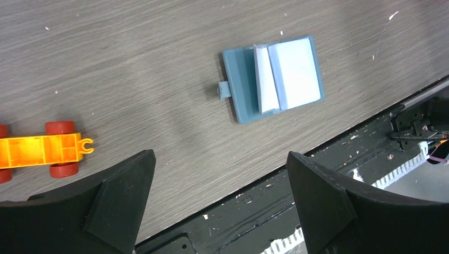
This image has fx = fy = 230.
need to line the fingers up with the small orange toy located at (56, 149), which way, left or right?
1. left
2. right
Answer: 1
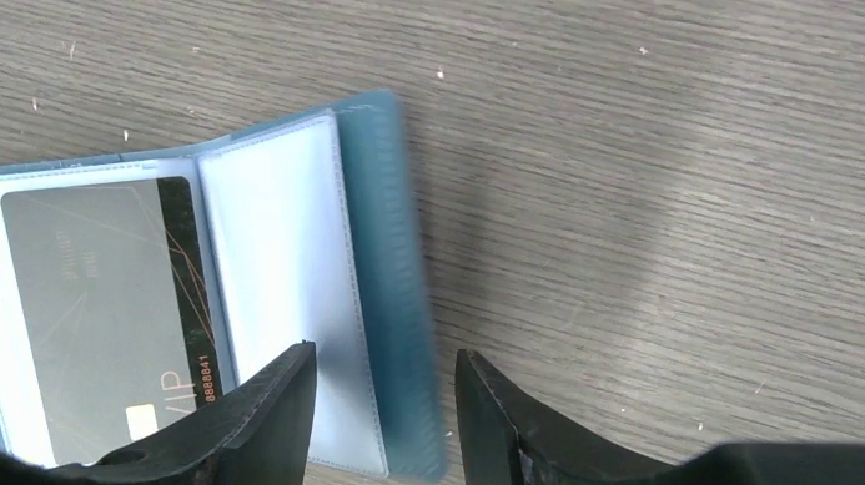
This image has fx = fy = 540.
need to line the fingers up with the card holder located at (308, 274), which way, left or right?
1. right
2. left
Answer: 2
